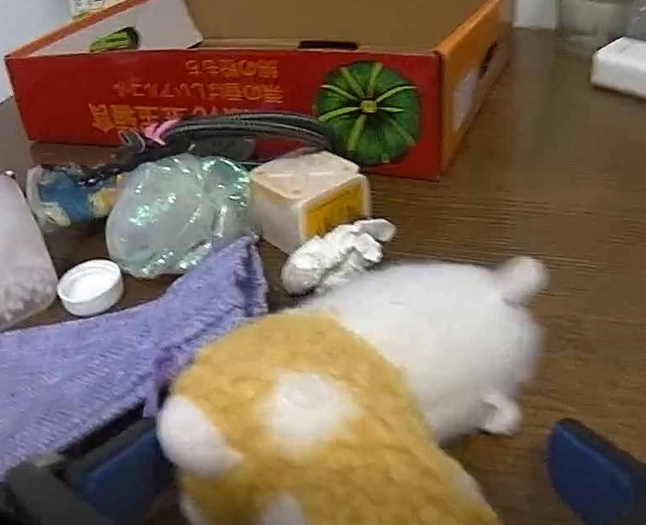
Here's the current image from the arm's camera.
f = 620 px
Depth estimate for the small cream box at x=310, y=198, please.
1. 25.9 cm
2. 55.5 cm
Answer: 1.
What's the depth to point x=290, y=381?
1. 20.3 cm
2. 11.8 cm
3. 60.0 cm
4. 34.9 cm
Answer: 2.
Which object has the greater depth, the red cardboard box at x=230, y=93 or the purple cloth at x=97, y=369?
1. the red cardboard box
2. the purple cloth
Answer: 1.
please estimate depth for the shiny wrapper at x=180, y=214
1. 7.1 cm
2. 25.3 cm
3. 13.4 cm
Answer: 2.
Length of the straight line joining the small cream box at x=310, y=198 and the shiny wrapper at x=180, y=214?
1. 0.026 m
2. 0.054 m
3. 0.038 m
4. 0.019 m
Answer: 2.
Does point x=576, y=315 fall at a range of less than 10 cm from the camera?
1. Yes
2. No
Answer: 2.
